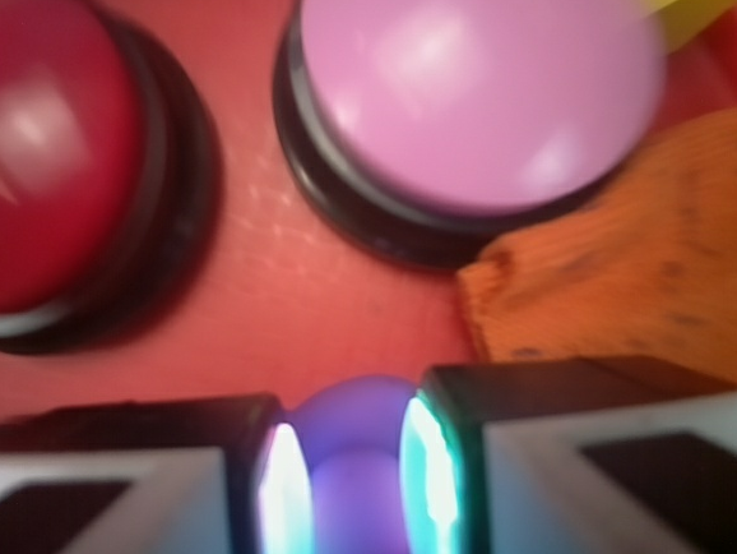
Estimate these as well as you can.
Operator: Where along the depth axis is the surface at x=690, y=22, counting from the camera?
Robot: It's 0.098 meters away.
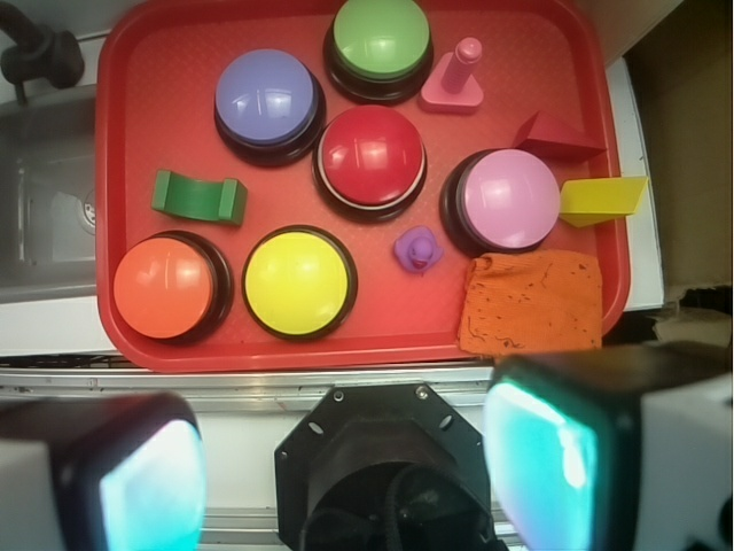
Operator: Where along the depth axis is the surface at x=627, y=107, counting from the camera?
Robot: It's 0.304 meters away.
